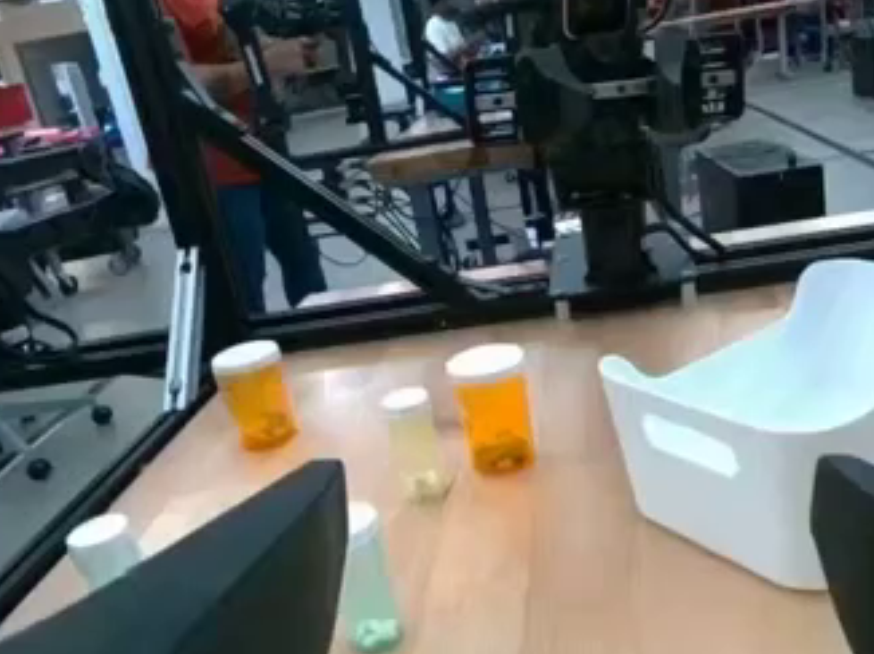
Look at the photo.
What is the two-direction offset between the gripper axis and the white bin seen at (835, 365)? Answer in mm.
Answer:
174 millimeters to the right / 130 millimeters down.
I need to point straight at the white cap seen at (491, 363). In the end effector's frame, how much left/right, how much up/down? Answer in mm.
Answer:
26 millimeters to the left / 127 millimeters down.
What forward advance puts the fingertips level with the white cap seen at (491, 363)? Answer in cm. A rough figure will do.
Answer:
Roughly 37 centimeters.
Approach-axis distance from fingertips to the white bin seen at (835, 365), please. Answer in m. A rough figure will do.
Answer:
Roughly 0.38 meters.
